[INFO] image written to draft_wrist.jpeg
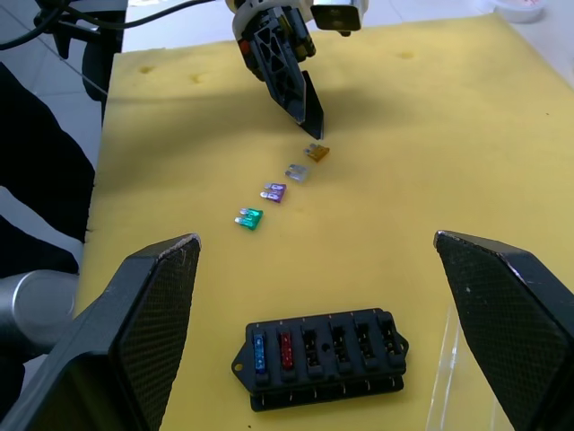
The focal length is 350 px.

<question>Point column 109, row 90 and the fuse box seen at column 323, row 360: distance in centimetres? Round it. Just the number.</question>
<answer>36</answer>
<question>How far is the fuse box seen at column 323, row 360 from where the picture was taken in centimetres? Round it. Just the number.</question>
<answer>20</answer>
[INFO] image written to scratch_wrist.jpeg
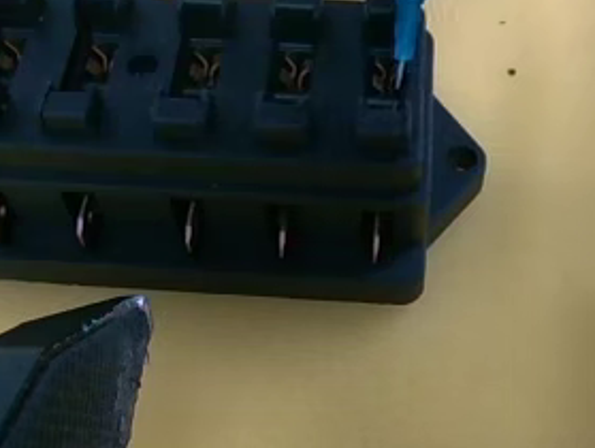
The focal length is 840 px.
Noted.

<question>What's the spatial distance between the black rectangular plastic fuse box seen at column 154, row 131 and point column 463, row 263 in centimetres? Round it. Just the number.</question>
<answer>5</answer>
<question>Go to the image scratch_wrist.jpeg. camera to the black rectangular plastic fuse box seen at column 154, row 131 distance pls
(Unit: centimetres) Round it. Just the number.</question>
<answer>12</answer>
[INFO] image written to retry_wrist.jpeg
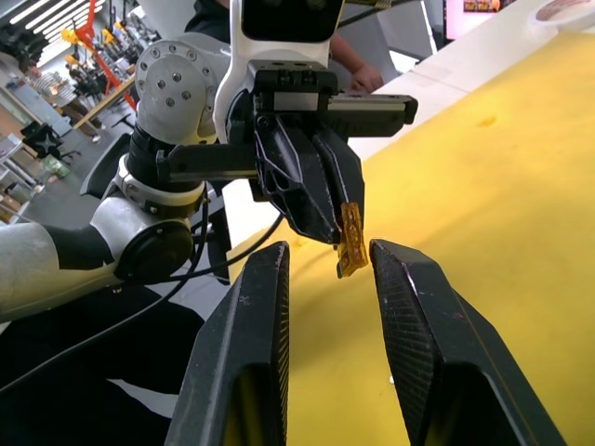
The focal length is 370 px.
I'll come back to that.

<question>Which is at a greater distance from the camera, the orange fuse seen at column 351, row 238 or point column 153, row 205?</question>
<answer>point column 153, row 205</answer>
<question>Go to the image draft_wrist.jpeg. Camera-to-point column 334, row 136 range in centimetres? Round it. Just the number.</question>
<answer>33</answer>
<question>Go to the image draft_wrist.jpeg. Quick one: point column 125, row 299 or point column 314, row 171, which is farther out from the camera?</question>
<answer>point column 314, row 171</answer>
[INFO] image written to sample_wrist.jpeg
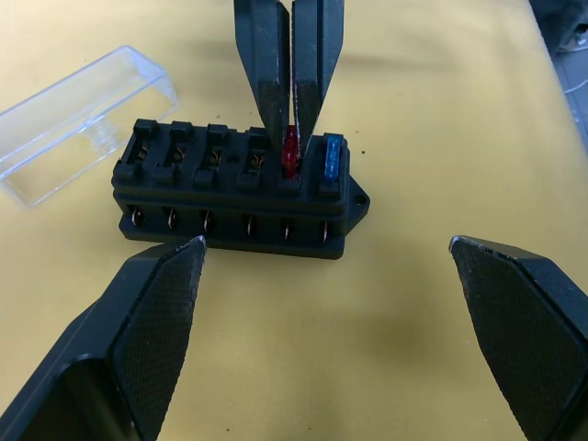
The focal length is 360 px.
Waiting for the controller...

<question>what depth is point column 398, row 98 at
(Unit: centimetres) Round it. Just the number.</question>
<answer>19</answer>
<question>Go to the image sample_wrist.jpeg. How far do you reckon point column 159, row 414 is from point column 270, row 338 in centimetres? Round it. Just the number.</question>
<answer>6</answer>
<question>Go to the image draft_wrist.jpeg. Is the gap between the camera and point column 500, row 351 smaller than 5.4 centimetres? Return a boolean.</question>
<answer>false</answer>
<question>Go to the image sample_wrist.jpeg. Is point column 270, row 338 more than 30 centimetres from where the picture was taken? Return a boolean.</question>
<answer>false</answer>
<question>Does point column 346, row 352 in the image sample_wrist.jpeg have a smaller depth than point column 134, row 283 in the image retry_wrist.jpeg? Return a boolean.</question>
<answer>true</answer>
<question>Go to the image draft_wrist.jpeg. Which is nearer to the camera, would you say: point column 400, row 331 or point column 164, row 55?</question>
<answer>point column 400, row 331</answer>
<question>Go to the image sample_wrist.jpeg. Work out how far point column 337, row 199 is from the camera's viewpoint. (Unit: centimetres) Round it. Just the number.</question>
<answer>13</answer>
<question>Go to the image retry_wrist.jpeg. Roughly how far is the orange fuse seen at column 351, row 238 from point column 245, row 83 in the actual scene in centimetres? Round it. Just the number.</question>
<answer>11</answer>
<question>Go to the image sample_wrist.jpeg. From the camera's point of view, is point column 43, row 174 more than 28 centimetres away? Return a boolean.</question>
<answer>false</answer>
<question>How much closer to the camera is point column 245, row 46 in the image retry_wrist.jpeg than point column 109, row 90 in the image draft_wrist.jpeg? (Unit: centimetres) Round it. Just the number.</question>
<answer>21</answer>
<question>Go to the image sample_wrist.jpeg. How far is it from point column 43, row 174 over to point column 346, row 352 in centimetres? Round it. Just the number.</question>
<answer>16</answer>
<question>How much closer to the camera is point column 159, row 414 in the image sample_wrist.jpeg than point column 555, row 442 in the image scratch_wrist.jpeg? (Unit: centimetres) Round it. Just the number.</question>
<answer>5</answer>
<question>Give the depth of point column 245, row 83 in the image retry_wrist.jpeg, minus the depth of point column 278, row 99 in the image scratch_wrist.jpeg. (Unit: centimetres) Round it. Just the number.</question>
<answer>5</answer>
